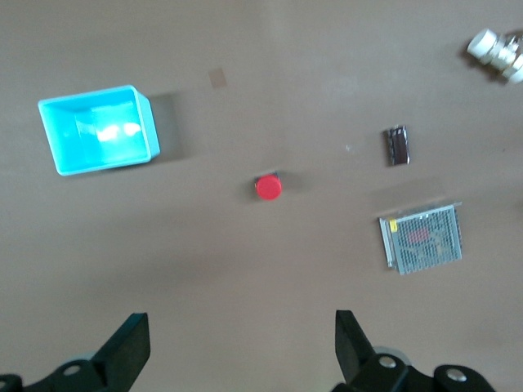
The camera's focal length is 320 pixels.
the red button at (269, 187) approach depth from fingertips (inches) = 12.6
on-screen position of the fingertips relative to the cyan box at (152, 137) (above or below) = below
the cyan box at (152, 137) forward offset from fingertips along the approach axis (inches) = 13.9
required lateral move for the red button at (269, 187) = right
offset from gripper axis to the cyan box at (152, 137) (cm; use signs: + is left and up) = +16.8, +13.1
